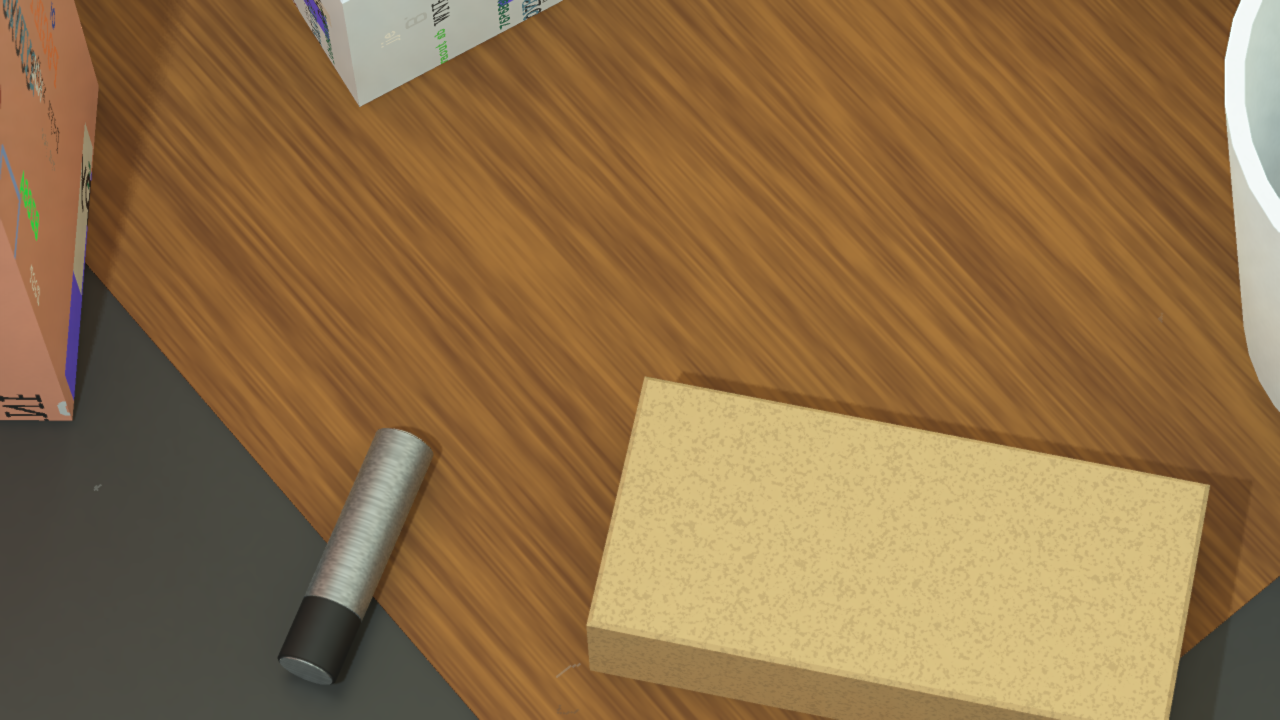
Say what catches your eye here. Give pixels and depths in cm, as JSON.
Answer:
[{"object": "box", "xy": [888, 568], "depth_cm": 70.2}]

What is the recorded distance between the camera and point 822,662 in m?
0.696

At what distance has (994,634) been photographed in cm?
69.8

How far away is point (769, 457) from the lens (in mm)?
710

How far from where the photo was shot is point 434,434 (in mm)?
738

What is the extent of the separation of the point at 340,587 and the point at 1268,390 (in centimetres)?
16.1

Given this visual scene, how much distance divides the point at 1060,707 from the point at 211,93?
7.52 inches

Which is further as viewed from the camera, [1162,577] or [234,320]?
[234,320]

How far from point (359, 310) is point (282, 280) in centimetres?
1.5

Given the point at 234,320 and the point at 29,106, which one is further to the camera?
the point at 234,320

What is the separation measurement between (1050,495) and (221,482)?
14.2cm

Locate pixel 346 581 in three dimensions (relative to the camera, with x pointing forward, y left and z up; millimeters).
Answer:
(717, 49, -37)

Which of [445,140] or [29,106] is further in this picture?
[445,140]

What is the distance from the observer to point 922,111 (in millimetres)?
762

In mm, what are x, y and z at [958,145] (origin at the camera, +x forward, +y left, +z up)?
(759, -56, 38)

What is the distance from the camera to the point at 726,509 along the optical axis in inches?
27.83

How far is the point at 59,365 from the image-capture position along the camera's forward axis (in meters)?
0.725

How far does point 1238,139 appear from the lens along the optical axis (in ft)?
2.172
